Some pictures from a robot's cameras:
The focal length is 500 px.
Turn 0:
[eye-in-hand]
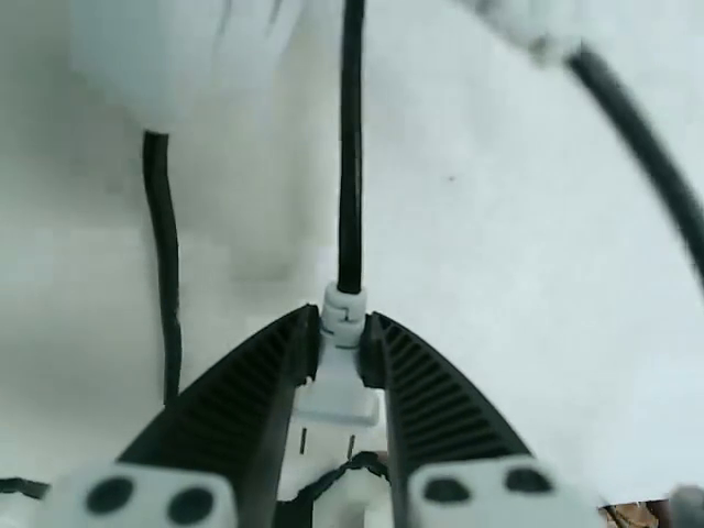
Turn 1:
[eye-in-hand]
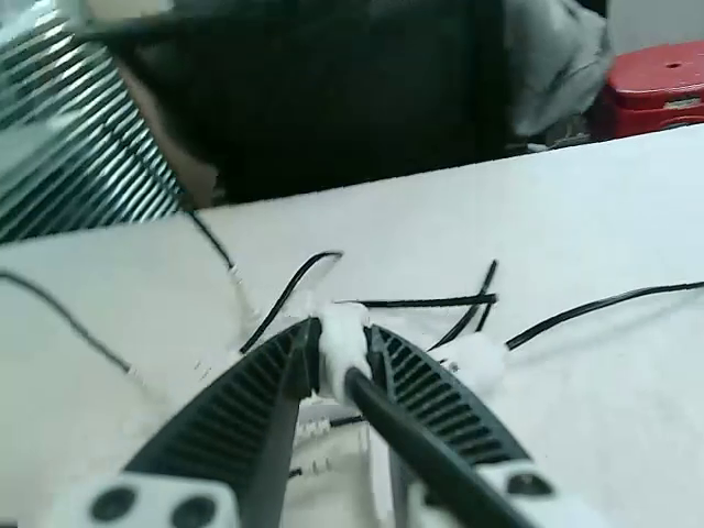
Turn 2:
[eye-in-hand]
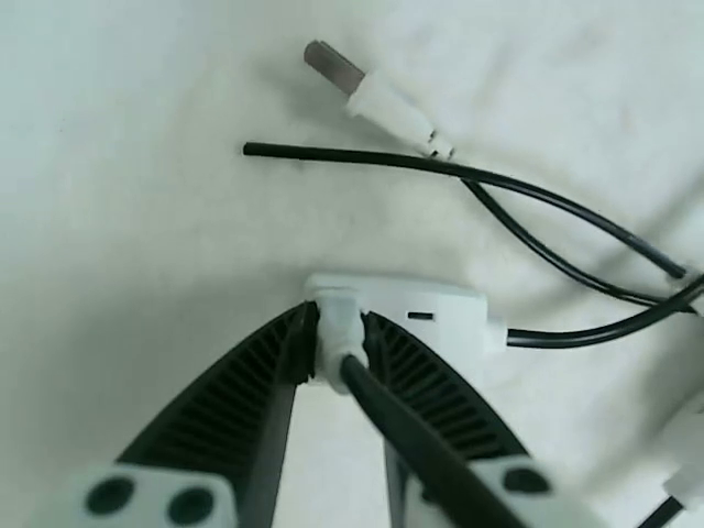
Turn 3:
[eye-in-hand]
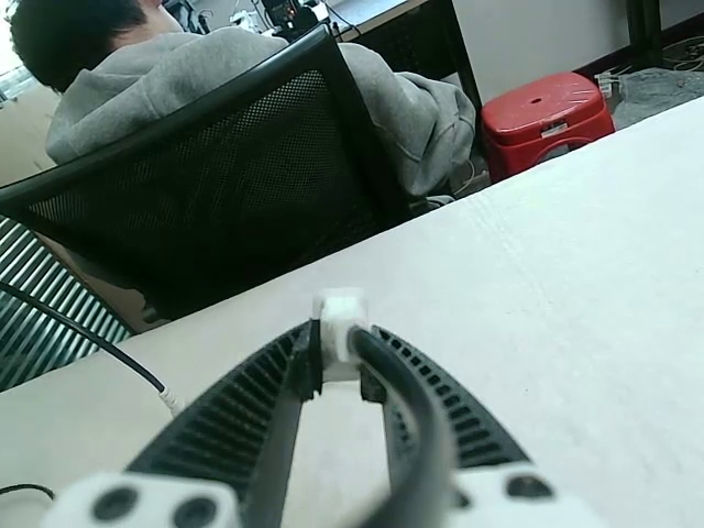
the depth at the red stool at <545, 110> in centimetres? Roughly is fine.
Somewhere near 90 cm.
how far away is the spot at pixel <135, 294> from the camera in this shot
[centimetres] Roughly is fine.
That's 80 cm.
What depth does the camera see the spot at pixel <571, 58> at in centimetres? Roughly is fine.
Around 144 cm.
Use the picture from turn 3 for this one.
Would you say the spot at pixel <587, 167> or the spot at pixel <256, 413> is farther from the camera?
The spot at pixel <587, 167> is the more distant one.
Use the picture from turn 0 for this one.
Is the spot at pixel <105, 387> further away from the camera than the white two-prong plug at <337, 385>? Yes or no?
Yes.
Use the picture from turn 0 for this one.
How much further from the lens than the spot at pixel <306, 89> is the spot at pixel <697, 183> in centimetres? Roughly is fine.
Roughly 2 cm farther from the camera.
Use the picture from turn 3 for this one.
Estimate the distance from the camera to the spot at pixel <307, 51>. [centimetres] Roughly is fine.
It's 49 cm away.
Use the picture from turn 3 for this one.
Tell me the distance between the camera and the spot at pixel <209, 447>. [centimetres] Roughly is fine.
The spot at pixel <209, 447> sits about 9 cm away.
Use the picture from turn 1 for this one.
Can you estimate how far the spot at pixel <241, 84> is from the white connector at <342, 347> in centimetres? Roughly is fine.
It comes to 47 cm.
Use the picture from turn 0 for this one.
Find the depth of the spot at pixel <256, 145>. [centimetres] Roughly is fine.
It's roughly 12 cm from the lens.
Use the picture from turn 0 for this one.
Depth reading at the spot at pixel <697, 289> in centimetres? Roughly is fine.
The depth is 16 cm.
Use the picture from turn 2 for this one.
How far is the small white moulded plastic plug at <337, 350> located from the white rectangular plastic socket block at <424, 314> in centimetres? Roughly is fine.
I get 5 cm.
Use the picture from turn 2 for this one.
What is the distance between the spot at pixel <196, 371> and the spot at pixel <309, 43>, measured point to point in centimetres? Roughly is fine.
approx 11 cm
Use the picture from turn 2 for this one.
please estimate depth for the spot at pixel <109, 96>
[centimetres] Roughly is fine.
Its depth is about 15 cm.
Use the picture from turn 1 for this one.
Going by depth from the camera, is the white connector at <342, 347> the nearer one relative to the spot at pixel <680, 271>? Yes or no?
Yes.
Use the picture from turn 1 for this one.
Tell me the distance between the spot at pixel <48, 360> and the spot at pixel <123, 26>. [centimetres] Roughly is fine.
Approximately 32 cm.
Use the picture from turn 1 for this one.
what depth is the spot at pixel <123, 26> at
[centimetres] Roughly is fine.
Roughly 49 cm.
